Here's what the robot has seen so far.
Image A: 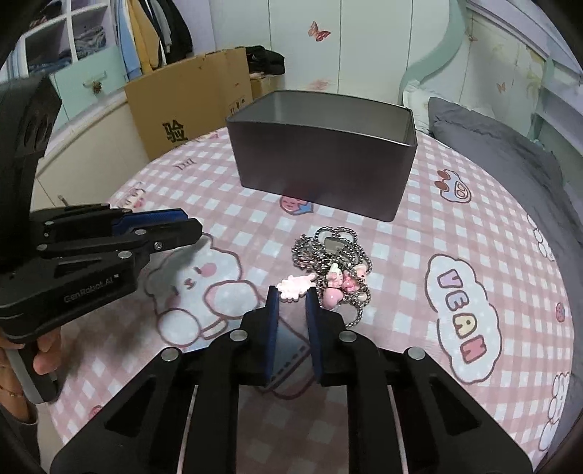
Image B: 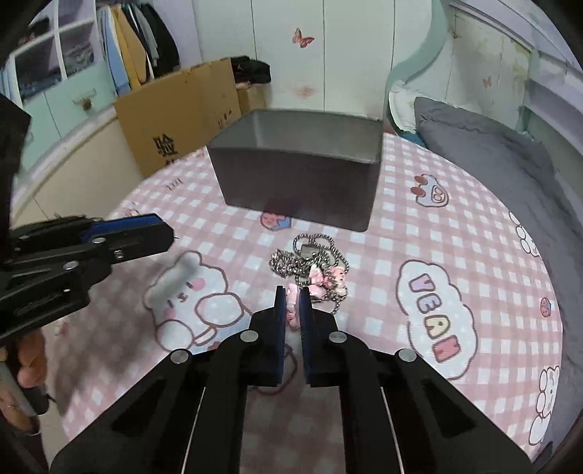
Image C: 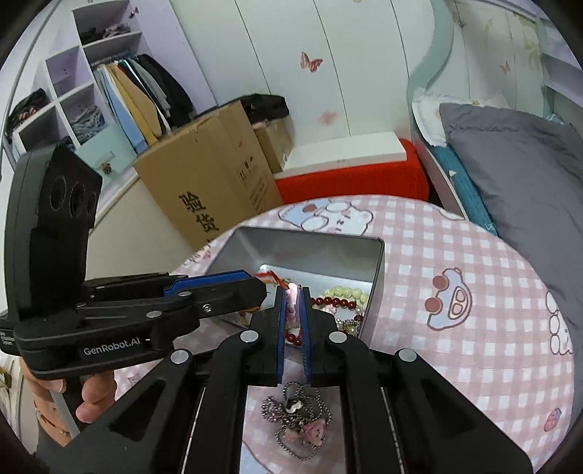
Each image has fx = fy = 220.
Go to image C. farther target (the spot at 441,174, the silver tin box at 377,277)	The spot at 441,174.
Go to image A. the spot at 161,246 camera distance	114 mm.
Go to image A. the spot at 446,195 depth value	182 mm.
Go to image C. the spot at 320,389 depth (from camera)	149 mm.
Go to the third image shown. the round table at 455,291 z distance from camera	163 mm.
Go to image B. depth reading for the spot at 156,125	667 mm.
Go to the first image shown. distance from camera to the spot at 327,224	165 mm.
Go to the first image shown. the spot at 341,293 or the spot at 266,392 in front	The spot at 266,392.
